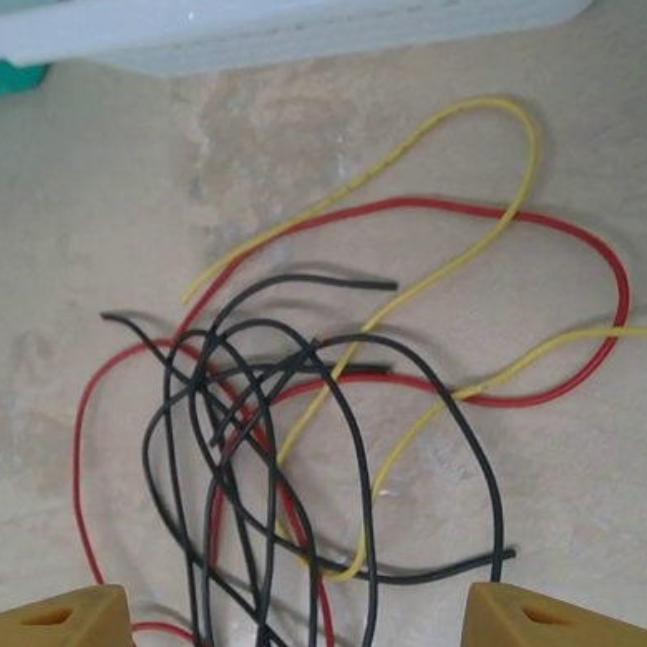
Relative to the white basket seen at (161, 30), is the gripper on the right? yes
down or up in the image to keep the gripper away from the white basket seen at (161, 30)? down
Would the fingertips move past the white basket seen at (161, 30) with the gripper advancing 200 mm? yes
